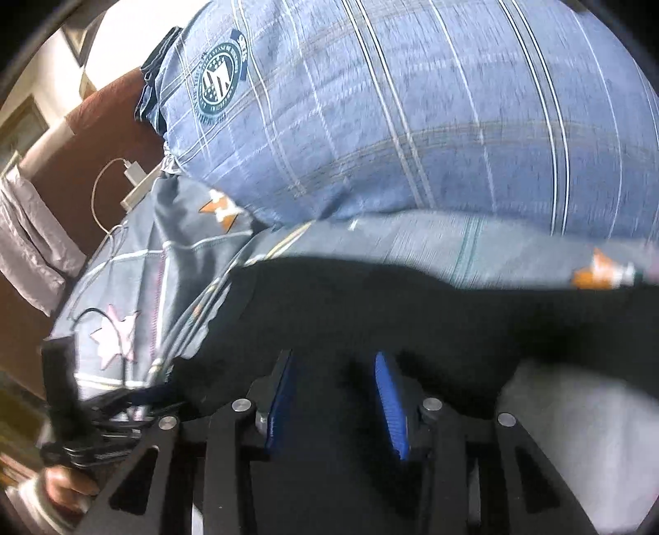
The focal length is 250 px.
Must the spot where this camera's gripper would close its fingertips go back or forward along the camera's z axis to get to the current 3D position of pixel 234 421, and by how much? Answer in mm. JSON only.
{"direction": "back", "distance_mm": 62}

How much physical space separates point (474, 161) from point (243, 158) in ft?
0.997

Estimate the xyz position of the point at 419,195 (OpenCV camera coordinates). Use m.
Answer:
(0.095, -0.101, 0.249)

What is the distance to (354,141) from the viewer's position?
237 millimetres

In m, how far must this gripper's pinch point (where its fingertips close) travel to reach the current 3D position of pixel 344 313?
0.076

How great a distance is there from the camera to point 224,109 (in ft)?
0.931

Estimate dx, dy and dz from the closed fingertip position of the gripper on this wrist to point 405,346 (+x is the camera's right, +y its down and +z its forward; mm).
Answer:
(48, 1, 31)

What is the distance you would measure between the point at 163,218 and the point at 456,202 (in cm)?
41.8

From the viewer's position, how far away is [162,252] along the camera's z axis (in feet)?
1.107

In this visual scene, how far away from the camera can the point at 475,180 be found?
20.3 centimetres

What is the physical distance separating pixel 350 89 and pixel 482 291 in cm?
23.0

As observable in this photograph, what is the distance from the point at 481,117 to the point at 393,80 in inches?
3.52

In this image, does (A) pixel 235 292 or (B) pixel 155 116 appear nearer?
(A) pixel 235 292

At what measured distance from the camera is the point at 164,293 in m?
0.314

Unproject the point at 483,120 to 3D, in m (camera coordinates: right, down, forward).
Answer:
(0.136, -0.151, 0.159)

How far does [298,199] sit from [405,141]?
0.172 metres

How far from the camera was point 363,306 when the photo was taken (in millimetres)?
199

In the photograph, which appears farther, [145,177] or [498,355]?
[145,177]

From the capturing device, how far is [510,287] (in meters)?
0.159

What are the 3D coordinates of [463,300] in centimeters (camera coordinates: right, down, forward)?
(9.5, 0.8, 16.5)

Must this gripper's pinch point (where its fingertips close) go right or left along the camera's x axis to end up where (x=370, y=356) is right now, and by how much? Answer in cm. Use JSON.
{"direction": "right", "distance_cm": 2.6}

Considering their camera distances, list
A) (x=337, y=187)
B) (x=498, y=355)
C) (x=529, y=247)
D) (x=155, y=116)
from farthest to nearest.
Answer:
(x=155, y=116) → (x=337, y=187) → (x=529, y=247) → (x=498, y=355)

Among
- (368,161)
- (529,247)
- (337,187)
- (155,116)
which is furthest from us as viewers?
(155,116)

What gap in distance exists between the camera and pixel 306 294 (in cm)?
23.3

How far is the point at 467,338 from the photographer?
0.144m

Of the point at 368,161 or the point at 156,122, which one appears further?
the point at 156,122

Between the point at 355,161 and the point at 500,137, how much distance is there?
0.156 metres
